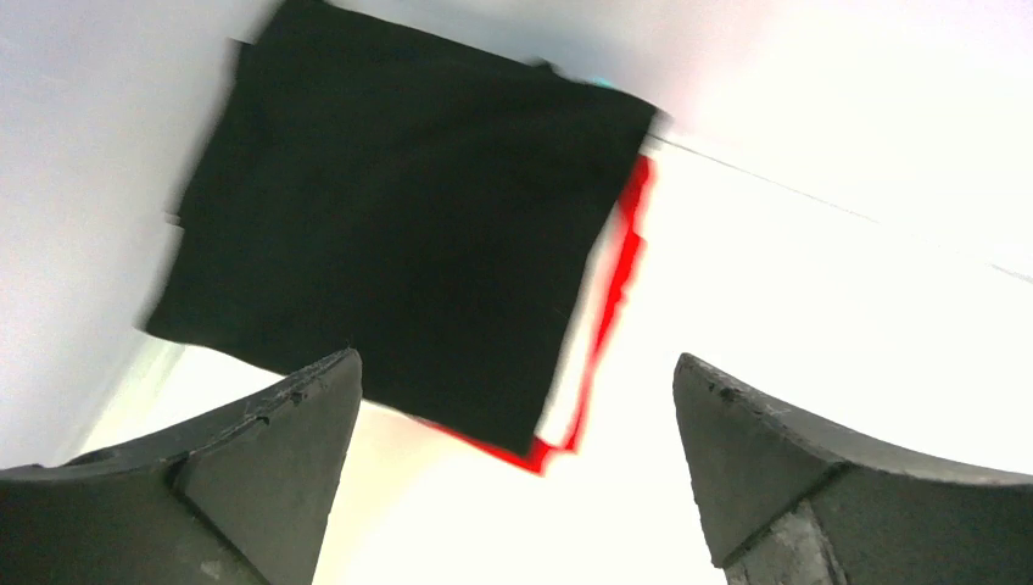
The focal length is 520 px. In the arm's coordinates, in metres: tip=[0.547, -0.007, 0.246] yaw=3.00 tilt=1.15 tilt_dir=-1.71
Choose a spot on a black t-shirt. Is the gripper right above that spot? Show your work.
Black t-shirt: pixel (402, 232)
Where the gripper would land: (510, 401)
Error right in the image ~ -0.064 m
Error up in the image ~ 0.098 m
Image right, in the arm's axes = (cos(yaw), sin(yaw)) = (cos(3.00), sin(3.00)) = (-0.990, 0.141)
Image up, in the arm's axes = (-sin(yaw), cos(yaw)) = (-0.141, -0.990)
Move = error right * image right + error up * image up = -0.064 * (-0.990, 0.141) + 0.098 * (-0.141, -0.990) = (0.050, -0.106) m
New position = tip + move = (0.547, -0.007) + (0.050, -0.106) = (0.597, -0.113) m
Length of the move = sqrt(0.050**2 + (-0.106)**2) = 0.117 m
Lined up (within 0.02 m)? 0.117 >= 0.02, so no
